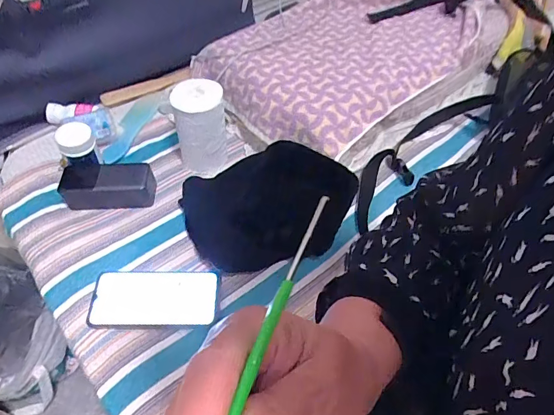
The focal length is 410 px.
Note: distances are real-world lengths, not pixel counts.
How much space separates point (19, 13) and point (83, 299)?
45.4 centimetres

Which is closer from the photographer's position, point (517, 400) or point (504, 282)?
point (517, 400)

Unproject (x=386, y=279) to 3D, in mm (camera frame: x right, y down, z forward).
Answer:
(75, 49, 280)

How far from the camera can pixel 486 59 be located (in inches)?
36.94

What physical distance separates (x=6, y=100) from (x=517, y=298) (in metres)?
0.81

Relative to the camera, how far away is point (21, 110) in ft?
2.40

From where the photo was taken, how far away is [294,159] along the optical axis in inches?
22.64

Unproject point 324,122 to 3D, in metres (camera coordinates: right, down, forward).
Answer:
(0.073, -0.132, 0.634)

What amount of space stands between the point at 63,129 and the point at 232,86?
0.29 meters

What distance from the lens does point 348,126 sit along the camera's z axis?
63.1 centimetres

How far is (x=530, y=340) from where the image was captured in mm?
181

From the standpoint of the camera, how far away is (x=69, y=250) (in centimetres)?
59.8

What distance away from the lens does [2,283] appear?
2.262ft

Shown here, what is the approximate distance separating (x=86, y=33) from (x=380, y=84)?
580 mm

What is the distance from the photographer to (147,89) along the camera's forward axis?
0.86 metres

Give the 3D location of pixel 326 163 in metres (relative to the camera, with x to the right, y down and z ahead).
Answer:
(0.070, -0.062, 0.582)

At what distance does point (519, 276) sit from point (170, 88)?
79.5 cm

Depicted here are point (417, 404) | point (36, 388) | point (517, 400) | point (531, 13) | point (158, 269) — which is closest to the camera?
point (517, 400)

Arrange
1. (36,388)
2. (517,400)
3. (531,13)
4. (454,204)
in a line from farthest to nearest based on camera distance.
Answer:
1. (531,13)
2. (36,388)
3. (454,204)
4. (517,400)

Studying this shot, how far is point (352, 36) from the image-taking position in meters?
0.84

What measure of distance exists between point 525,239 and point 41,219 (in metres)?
0.66

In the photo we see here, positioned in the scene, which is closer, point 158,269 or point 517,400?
point 517,400

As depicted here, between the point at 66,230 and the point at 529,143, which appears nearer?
the point at 529,143
